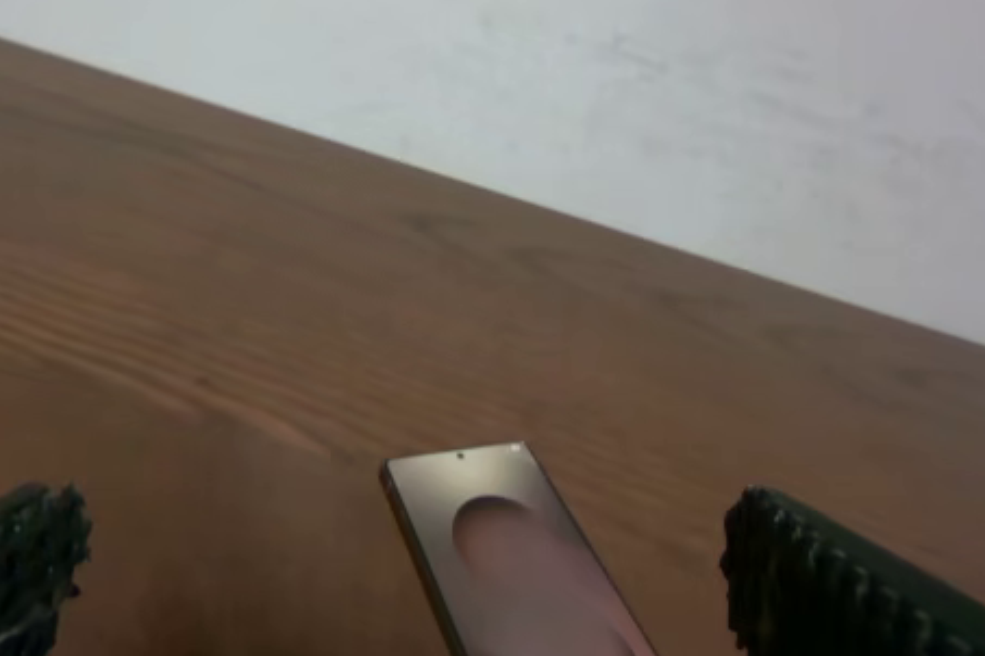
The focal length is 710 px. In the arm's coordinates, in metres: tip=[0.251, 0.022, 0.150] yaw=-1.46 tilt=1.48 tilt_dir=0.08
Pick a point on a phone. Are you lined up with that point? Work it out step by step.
Phone: pixel (527, 604)
Going straight down, the gripper lands: below the image
Error right in the image ≈ 0.091 m
Error up in the image ≈ 0.101 m
Image right, in the arm's axes = (cos(yaw), sin(yaw)) = (cos(-1.46), sin(-1.46)) = (0.111, -0.994)
Image up, in the arm's axes = (-sin(yaw), cos(yaw)) = (0.994, 0.111)
Move = error right × image right + error up × image up = 0.091 × (0.111, -0.994) + 0.101 × (0.994, 0.111) = (0.110, -0.079) m
Goal = tip + move = (0.251, 0.022) + (0.110, -0.079) = (0.361, -0.057) m
Length of the move = √(0.110² + (-0.079)²) = 0.135 m
Lined up (within 0.02 m)? 0.135 ≥ 0.02, so no
